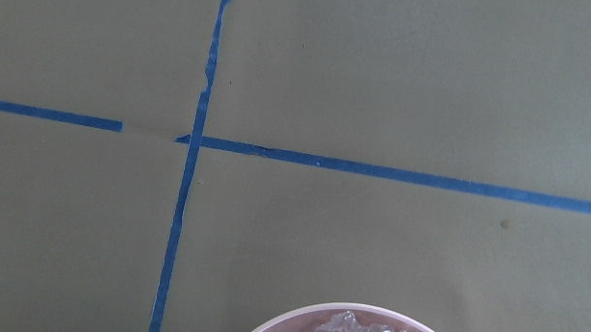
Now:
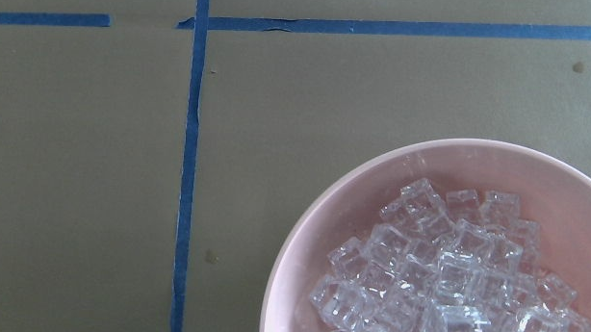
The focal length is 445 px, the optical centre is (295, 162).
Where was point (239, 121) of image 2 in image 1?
[215, 227]
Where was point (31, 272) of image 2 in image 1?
[32, 327]
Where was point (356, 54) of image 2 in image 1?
[319, 185]
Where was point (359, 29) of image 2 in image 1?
[324, 164]
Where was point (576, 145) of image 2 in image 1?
[494, 291]
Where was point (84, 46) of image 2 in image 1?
[99, 146]
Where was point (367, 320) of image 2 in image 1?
out of view
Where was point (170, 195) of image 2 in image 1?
[151, 281]
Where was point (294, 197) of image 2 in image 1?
[251, 299]
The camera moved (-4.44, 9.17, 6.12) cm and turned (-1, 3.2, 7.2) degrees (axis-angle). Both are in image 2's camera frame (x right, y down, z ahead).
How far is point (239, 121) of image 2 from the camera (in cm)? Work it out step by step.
Match in image 1: (215, 227)
Lens distortion: small
Corrected for the turn = (215, 227) rotated by (1, -3.2, -7.2) degrees = (198, 231)
Parallax in y = 231 - 121 = 110 px
Pixels from centre = 231 - 162 = 69 px
Depth = (focal length * move down - pixels from centre * move ahead) / parallax = (445 * 9.17 - 69 * 6.12) / 110 = (4080.65 - 422.28) / 110 = 3658.37 / 110 = 33.3 cm
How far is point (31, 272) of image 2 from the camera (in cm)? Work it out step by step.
Match in image 1: (32, 327)
Lens distortion: small
Corrected for the turn = (32, 327) rotated by (1, -3.2, -7.2) degrees = (23, 358)
Parallax in y = 358 - 272 = 86 px
Pixels from centre = 358 - 162 = 196 px
Depth = (focal length * move down - pixels from centre * move ahead) / parallax = (445 * 9.17 - 196 * 6.12) / 86 = (4080.65 - 1199.52) / 86 = 2881.13 / 86 = 33.5 cm
